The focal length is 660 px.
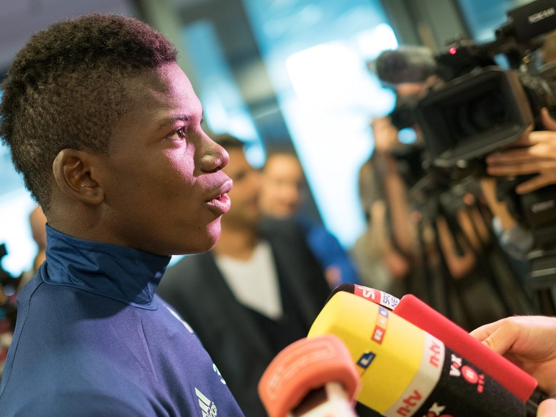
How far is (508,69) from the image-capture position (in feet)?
5.03

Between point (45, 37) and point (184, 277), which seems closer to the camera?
point (45, 37)

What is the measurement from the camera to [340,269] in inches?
116

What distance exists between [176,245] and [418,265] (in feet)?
6.17

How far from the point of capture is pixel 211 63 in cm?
443

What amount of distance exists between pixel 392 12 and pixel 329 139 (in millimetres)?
870

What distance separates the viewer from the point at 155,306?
3.57 ft

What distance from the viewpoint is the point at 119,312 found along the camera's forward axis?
964 mm

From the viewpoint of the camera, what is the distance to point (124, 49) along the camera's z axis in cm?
99

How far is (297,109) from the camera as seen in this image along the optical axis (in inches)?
171

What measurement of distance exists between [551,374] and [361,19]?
10.8 ft

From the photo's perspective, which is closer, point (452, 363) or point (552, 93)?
point (452, 363)

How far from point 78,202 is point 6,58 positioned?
407cm

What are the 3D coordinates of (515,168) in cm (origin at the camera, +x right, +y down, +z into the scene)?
(56, -9, 156)

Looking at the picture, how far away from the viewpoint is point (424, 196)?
246 centimetres

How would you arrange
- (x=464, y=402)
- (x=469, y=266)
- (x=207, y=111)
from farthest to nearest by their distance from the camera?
(x=207, y=111) > (x=469, y=266) > (x=464, y=402)

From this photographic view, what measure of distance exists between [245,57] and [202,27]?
0.36 metres

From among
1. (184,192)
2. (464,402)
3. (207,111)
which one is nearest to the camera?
(464,402)

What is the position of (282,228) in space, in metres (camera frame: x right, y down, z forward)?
(0.02, 0.08, 2.73)

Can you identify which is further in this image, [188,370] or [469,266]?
[469,266]

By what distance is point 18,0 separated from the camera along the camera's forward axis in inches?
167

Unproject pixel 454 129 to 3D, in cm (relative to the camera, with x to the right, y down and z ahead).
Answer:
(44, -20, 167)

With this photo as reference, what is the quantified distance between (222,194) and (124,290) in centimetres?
21
